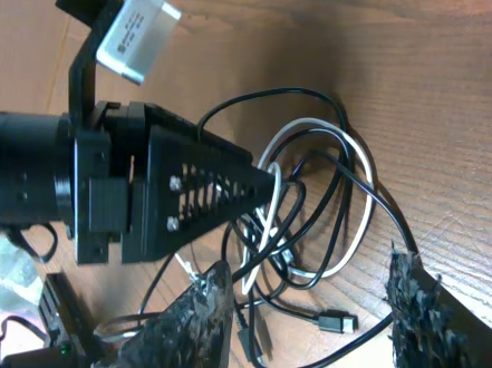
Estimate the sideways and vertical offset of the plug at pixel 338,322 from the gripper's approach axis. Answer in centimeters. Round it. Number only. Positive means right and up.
(2, -10)
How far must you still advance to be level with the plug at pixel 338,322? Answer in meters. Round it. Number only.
0.08
